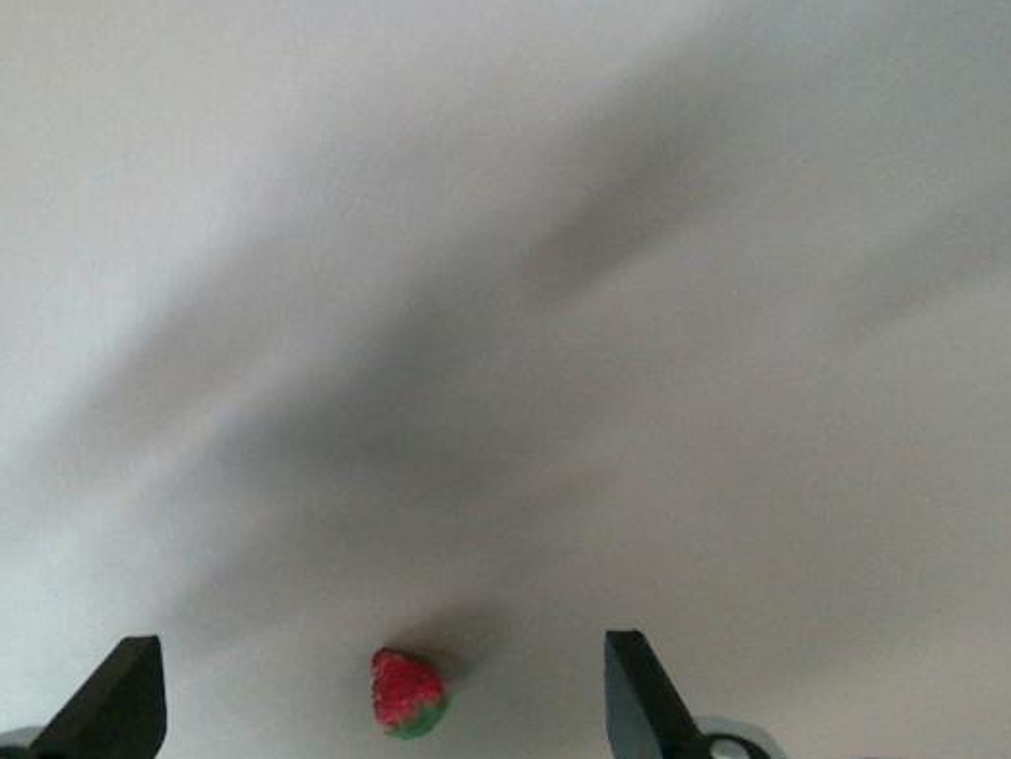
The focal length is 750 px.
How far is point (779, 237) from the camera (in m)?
0.212
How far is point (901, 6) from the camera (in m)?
0.182
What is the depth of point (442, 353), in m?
0.253
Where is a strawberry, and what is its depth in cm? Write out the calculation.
Pixel: (411, 696)
Endpoints: (410, 657), (410, 738)
Size in the image = 738 - 657 = 81 px
True size ≈ 3.1 cm
Depth = focal length × true size / size in the image = 750 × 3.1 / 81 = 28.7 cm
